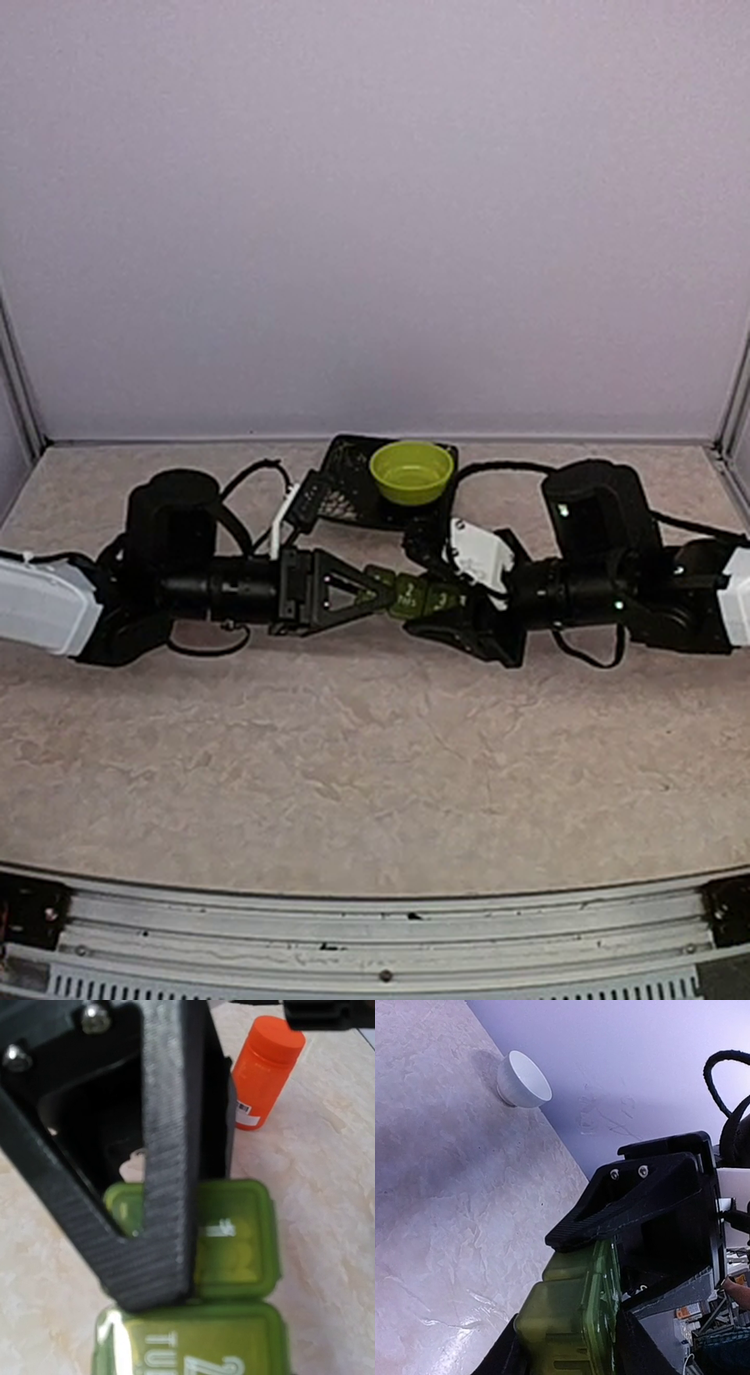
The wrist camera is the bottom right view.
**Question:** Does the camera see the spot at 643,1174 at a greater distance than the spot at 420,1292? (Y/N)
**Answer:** N

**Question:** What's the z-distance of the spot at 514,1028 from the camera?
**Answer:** 0.608 m

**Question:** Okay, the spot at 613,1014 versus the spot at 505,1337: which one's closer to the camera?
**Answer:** the spot at 505,1337

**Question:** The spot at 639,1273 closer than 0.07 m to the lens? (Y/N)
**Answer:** N

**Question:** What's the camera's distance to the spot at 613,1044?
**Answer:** 0.575 m

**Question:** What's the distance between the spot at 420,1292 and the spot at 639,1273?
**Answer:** 0.189 m

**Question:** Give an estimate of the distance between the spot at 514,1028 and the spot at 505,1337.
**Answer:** 0.701 m

